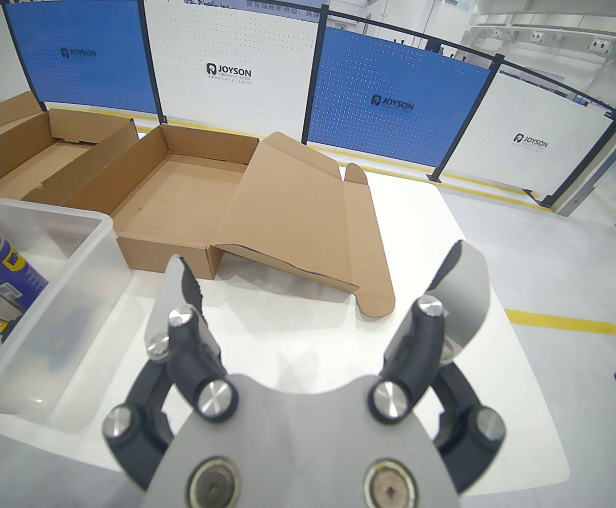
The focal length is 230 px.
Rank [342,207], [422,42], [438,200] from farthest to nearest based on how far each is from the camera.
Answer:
[422,42] > [438,200] > [342,207]

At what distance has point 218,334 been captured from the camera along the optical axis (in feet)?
0.886

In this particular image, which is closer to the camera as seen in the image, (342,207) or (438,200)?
(342,207)

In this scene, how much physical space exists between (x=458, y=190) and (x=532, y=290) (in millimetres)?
1193

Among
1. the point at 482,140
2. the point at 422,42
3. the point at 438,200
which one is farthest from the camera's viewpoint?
the point at 482,140

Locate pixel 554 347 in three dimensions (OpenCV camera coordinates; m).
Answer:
(1.405, 0.586, 1.202)

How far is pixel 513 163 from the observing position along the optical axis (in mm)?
2268

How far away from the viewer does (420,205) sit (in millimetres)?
529

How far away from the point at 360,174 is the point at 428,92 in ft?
6.694

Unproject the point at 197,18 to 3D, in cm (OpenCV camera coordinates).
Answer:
(-89.3, -181.7, 171.4)

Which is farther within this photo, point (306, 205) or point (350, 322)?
point (306, 205)

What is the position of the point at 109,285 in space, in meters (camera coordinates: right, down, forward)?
(-0.227, 0.047, 0.252)

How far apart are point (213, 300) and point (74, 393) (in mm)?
161

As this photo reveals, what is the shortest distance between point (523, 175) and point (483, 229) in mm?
1116

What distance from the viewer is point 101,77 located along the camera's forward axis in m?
2.040

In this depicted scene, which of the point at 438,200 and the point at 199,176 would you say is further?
the point at 438,200

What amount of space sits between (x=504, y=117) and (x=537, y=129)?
37.1 cm

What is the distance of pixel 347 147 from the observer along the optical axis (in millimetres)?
2384

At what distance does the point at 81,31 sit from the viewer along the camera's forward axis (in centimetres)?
176.1

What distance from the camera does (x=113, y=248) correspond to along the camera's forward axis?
245 millimetres

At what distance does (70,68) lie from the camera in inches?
78.08

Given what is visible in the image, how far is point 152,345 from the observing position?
7.8 cm

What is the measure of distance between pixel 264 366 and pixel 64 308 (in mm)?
199
